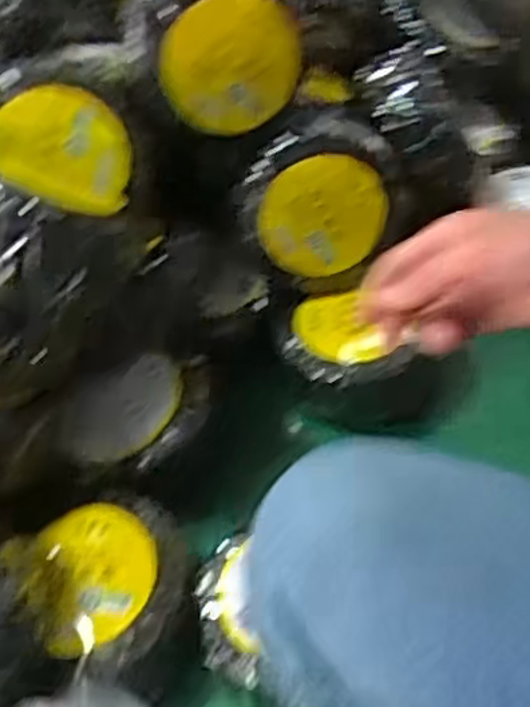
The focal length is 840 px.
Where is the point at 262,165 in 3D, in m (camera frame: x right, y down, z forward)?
(-0.001, -0.214, 0.957)

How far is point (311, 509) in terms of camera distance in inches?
15.29

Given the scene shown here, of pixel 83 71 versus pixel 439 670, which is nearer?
pixel 439 670

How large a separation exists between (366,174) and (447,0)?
37.7 cm

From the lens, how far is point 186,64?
0.87m

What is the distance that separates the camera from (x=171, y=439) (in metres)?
0.92

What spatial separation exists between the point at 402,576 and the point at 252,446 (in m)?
0.66

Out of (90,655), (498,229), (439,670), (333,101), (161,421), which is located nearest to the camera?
(439,670)

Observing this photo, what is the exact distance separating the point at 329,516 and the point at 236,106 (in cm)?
63.0

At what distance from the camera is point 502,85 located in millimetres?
1294

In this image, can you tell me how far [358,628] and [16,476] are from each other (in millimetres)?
554

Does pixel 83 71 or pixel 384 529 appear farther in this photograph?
pixel 83 71

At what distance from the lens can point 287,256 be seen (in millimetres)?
998

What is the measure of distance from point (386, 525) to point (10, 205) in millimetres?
490

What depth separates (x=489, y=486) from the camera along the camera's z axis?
1.378 feet

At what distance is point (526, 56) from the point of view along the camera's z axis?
50.13 inches

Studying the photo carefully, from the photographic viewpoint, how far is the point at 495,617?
364 mm

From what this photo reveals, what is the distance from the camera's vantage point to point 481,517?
15.58 inches

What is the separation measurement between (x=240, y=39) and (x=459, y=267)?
0.51 meters

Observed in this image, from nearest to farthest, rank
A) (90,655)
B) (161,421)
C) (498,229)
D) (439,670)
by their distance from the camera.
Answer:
(439,670) → (498,229) → (90,655) → (161,421)

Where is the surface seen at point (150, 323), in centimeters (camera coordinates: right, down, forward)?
(-13.3, -3.6, 100.5)

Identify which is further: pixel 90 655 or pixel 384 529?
pixel 90 655

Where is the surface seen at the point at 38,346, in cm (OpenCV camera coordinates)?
(-21.6, -0.7, 82.6)
